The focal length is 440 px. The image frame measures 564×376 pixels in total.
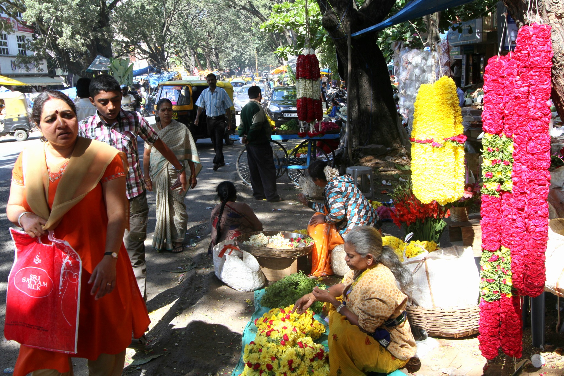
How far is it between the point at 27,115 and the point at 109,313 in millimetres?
17470

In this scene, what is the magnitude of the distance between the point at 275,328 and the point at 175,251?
2.92 m

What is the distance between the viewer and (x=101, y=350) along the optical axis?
236cm

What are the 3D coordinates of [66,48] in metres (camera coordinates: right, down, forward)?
(-14.98, -9.67, 30.30)

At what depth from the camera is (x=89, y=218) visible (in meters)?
2.31

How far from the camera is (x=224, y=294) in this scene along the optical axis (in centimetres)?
443

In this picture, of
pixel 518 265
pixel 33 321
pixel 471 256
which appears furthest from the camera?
pixel 471 256

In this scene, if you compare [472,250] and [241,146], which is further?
[241,146]

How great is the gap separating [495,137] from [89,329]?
2.53 meters

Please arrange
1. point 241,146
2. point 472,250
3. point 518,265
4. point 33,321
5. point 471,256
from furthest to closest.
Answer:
point 241,146, point 472,250, point 471,256, point 518,265, point 33,321

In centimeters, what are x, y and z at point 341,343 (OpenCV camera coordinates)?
(38, 98, 276)

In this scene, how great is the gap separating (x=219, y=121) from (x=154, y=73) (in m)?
33.4

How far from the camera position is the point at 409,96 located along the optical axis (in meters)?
8.71

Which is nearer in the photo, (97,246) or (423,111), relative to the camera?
(97,246)

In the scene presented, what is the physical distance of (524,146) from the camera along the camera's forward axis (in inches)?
96.8

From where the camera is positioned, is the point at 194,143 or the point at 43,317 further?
the point at 194,143

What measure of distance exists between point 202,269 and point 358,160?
5.27 meters

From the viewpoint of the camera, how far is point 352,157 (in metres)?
9.03

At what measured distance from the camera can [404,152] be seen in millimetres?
9641

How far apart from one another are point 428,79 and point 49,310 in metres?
6.93

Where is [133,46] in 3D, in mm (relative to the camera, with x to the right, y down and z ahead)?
(-13396, -12750, 39344)

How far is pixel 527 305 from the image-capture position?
11.8 ft

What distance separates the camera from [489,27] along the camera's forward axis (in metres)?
19.2
